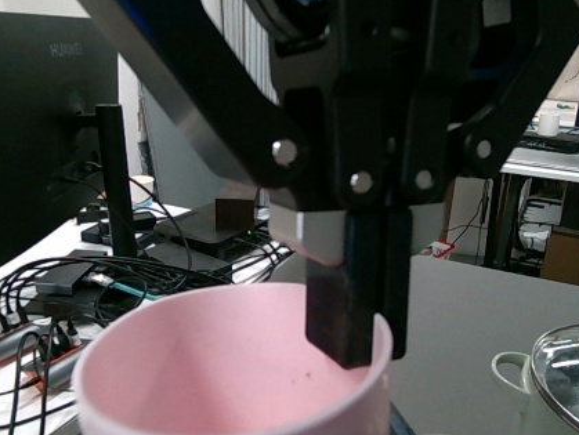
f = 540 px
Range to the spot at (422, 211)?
The distance between the lens and the spot at (422, 211) is 12.6 cm.
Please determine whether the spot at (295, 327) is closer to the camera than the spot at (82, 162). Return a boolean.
True
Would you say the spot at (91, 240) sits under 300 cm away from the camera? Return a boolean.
True
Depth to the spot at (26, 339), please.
The spot at (26, 339) is at a depth of 74.8 cm.
